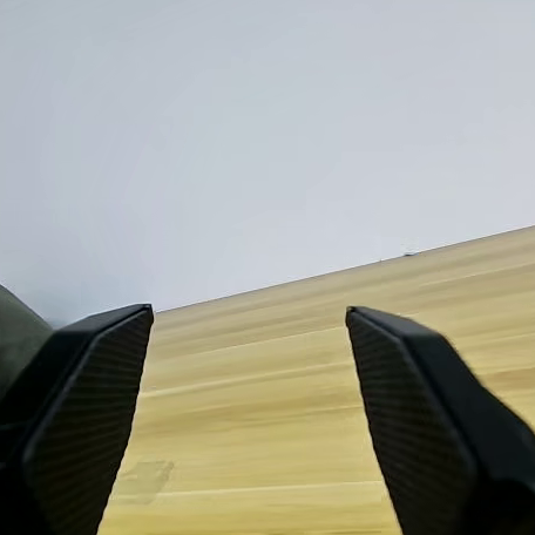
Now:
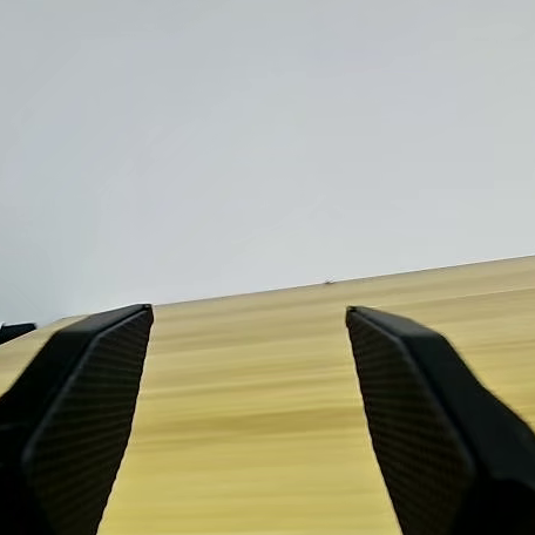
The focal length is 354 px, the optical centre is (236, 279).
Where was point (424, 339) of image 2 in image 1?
on the gripper
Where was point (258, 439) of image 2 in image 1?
hidden
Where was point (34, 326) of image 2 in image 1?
hidden
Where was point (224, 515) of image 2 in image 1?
hidden
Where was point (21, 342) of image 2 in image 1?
hidden
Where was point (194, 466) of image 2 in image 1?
[341, 432]
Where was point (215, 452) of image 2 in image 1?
[355, 419]
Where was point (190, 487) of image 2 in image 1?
[347, 448]
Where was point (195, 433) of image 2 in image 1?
[329, 405]
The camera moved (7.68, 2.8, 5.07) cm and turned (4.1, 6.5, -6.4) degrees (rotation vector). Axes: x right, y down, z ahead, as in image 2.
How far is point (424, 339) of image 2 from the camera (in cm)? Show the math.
Match in image 1: it moves with the camera, so can't triangulate
Depth ≈ 7.0 cm
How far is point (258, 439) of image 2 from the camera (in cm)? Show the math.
Match in image 1: hidden, so can't triangulate
Depth ≈ 30.2 cm
